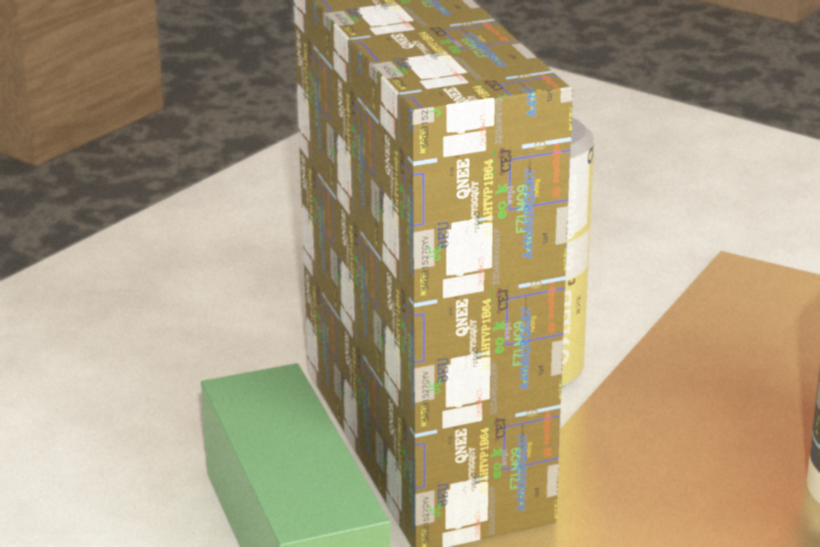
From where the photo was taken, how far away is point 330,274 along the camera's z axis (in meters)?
0.855

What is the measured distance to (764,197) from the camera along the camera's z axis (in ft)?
3.644

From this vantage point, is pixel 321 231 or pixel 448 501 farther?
pixel 321 231

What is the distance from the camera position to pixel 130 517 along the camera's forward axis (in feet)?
2.709

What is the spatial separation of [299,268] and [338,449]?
0.271 m

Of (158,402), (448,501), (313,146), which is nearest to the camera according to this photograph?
(448,501)

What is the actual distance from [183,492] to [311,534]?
0.136 meters

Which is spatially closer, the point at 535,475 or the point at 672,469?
the point at 535,475

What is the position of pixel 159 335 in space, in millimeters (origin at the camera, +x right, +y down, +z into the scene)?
(-133, 33, 969)

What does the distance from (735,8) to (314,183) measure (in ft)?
9.270

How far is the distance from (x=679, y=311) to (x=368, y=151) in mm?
283

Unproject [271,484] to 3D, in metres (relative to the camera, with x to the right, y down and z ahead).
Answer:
(-0.057, 0.087, 0.754)

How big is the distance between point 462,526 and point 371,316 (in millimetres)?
100

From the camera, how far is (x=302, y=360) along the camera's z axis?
946 mm

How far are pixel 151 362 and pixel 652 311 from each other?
26.9cm

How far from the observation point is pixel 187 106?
3164mm

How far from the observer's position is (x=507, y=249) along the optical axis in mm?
739

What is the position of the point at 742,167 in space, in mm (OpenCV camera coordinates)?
(209, -67, 1148)

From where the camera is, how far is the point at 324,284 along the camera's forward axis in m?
0.869

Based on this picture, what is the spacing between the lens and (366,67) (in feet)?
2.442

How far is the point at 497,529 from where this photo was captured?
31.68 inches

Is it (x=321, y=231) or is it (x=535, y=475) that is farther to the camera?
(x=321, y=231)

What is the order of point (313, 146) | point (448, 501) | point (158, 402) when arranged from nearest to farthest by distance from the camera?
point (448, 501) < point (313, 146) < point (158, 402)
